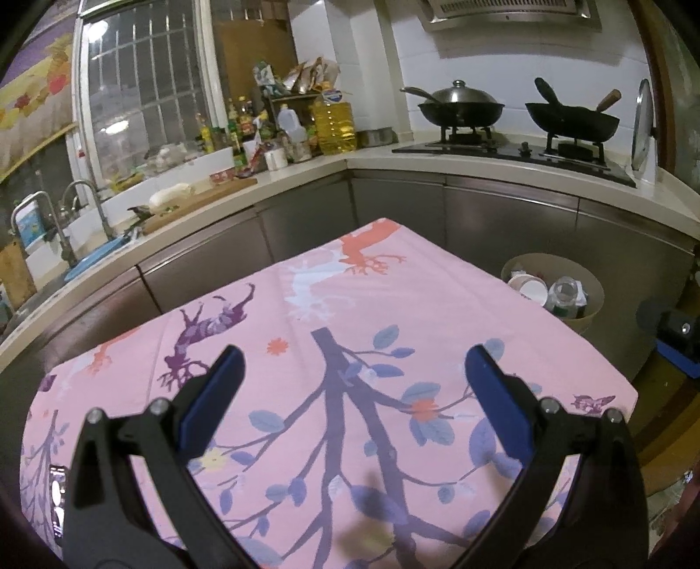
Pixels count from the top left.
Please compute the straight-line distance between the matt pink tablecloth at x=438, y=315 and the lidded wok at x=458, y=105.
26.8 in
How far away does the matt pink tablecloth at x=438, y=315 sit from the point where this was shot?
13.6 in
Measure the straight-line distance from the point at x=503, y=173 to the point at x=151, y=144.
56.2 in
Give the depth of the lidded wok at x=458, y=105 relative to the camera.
25.8 in
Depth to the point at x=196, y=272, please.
25.7 in
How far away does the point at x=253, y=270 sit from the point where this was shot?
31.0 in
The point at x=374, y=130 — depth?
43.5 in
